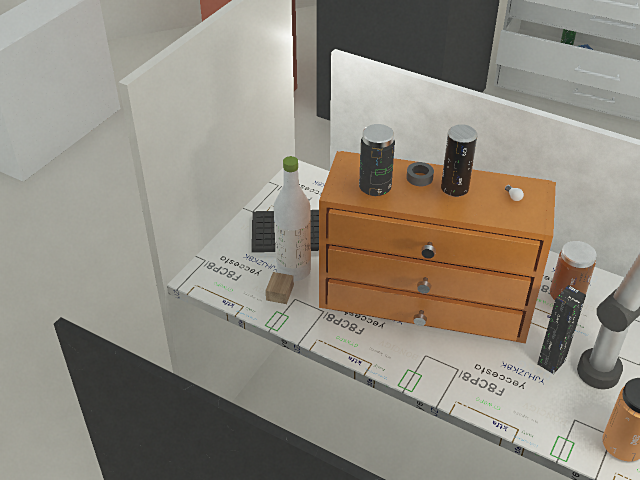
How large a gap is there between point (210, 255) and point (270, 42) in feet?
1.612

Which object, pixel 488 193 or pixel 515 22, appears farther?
pixel 515 22

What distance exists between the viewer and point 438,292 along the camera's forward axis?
65.00 inches

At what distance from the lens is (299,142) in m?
3.257

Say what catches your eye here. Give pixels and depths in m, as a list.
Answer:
- bottle [292, 225]: 1.725 m
- box [561, 329]: 1.569 m

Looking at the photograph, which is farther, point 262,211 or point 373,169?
point 262,211

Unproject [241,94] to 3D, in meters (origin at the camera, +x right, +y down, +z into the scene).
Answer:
(-0.170, -0.315, 1.825)

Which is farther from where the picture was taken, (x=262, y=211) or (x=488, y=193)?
(x=262, y=211)

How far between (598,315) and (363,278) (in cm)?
44.7

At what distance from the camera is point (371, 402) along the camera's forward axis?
2362 millimetres

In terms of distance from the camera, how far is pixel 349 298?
5.648ft

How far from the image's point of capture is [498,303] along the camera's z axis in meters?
1.633

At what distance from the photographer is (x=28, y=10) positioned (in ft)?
9.714

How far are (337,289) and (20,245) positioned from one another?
1532mm

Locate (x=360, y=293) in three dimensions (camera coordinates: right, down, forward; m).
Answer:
(0.082, 0.108, 1.704)

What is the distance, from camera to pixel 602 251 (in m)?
2.126

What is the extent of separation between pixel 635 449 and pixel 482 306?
37.8cm

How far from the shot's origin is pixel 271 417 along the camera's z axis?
232.5 cm
